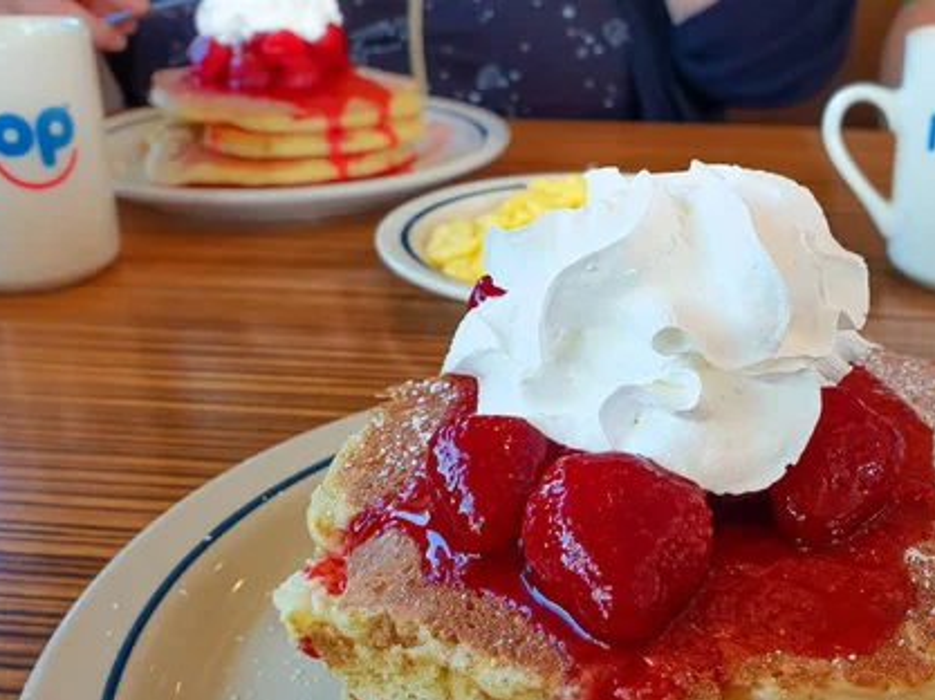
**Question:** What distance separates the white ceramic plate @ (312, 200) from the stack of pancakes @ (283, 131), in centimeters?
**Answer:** 7.2 centimeters

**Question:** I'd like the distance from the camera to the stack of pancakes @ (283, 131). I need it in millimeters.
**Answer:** 783 millimeters

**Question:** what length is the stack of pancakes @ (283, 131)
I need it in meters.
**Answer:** 0.139 meters

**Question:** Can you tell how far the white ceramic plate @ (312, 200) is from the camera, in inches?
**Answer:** 28.8 inches

